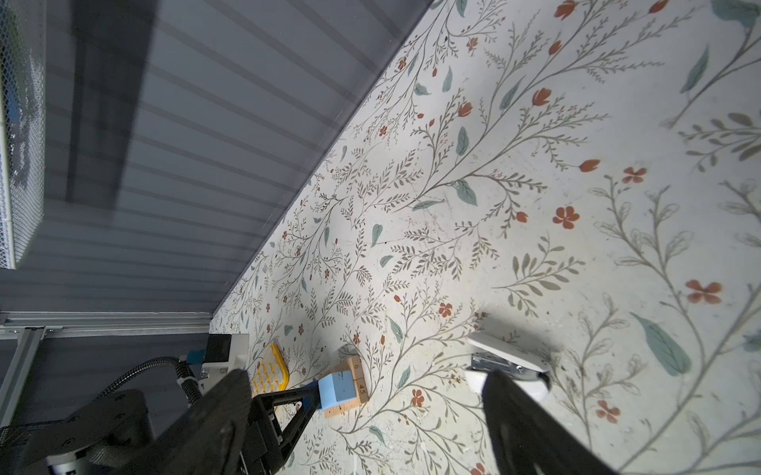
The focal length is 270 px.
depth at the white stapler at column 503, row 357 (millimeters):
199
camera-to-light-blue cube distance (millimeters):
308
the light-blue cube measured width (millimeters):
40
